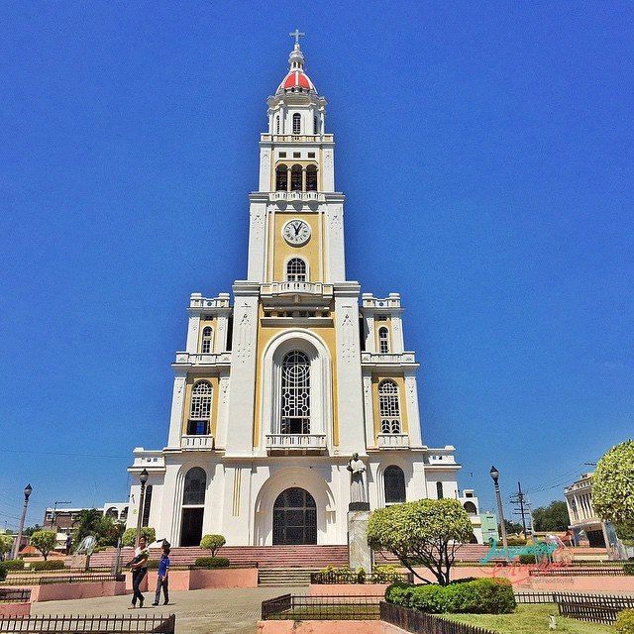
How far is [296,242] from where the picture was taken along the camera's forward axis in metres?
39.0

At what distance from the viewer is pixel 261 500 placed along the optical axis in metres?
31.8

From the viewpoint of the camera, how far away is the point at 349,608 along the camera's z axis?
1262cm

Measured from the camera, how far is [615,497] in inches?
396

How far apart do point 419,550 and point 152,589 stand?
12129 mm

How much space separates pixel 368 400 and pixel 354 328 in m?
4.96

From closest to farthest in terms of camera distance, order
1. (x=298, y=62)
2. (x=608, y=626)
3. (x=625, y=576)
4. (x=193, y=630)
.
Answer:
(x=608, y=626)
(x=193, y=630)
(x=625, y=576)
(x=298, y=62)

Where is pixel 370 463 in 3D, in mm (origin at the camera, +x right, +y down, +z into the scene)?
(3389, 9172, 33062)

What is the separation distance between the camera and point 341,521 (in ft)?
102

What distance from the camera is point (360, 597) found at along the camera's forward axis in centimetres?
1368

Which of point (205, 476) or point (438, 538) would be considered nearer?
point (438, 538)

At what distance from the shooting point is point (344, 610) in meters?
12.2

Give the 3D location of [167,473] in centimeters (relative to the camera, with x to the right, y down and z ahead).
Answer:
(-913, 955, 3225)

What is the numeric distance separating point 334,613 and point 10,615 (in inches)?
291

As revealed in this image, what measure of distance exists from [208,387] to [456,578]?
20.2 m

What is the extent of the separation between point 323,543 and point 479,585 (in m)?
21.6

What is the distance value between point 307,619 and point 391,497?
74.8ft

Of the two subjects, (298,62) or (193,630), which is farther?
(298,62)

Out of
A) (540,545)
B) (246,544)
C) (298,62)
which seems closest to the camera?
(540,545)

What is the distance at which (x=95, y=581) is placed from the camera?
59.8 ft

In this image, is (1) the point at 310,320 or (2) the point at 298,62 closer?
(1) the point at 310,320

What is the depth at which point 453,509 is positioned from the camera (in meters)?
12.7

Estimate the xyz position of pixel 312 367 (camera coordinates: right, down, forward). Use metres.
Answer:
(-0.30, 3.35, 35.25)
